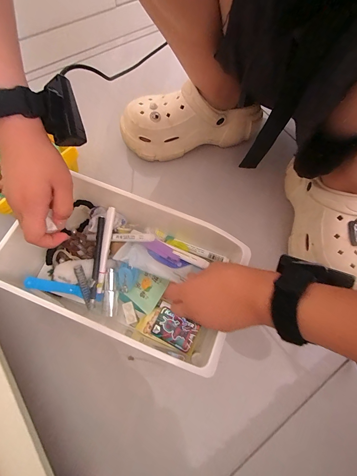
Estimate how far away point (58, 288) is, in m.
0.33
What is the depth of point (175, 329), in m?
0.34
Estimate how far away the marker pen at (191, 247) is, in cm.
36.4
